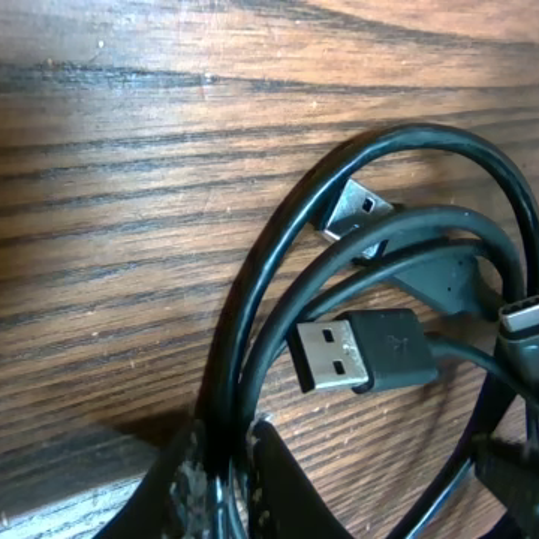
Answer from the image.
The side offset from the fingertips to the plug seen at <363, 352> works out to 2.5cm to the right.
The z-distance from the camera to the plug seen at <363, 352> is 9.1cm.
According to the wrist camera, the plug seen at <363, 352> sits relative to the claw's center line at 1.8cm up.
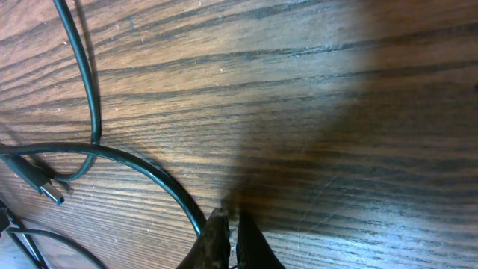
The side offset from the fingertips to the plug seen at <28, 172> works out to 12.5cm to the left.
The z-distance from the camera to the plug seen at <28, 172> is 14.4cm.
